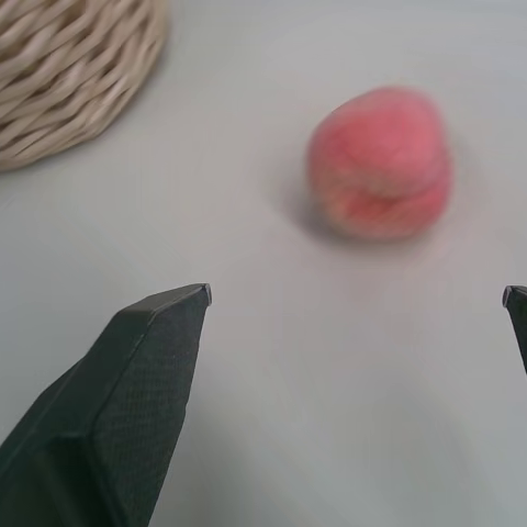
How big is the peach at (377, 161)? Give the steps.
Real span ≈ 5.6 cm
Edges: (364, 94), (392, 238)
Span in pixels = sqrt((392 - 364)^2 + (238 - 94)^2) = 147 px
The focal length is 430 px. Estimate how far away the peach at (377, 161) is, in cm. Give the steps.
Distance from the camera = focal length * real span / span in pixels = 430 * 5.6 / 147 = 16.4 cm
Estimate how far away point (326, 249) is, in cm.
19.1
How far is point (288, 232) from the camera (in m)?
0.196
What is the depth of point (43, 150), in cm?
21.2
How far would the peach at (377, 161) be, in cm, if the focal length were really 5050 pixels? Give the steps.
Distance from the camera = focal length * real span / span in pixels = 5050 * 5.6 / 147 = 192.4 cm
